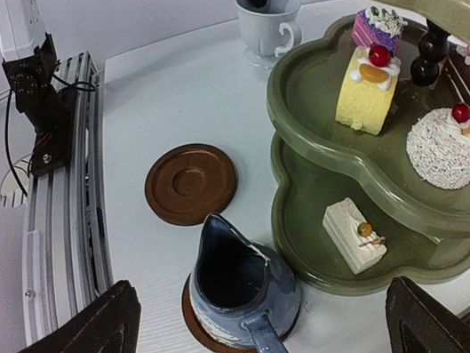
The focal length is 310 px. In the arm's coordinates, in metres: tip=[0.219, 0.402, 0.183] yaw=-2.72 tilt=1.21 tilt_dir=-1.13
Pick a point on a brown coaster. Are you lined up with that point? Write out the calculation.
Brown coaster: pixel (191, 184)
Going straight down, the gripper lands at: (272, 335)
Offset right in the image ≈ -0.091 m
Offset up in the image ≈ 0.178 m
Image right, in the arm's axes = (cos(yaw), sin(yaw)) = (cos(-2.72), sin(-2.72)) = (-0.912, -0.409)
Image up, in the arm's axes = (-sin(yaw), cos(yaw)) = (0.409, -0.912)
Move = offset right × image right + offset up × image up = -0.091 × (-0.912, -0.409) + 0.178 × (0.409, -0.912) = (0.156, -0.125) m
New position = tip + move = (0.219, 0.402) + (0.156, -0.125) = (0.375, 0.277) m
Distance to move = √(0.156² + (-0.125)²) = 0.200 m
Lined up (within 0.02 m)? 0.200 ≥ 0.02, so no
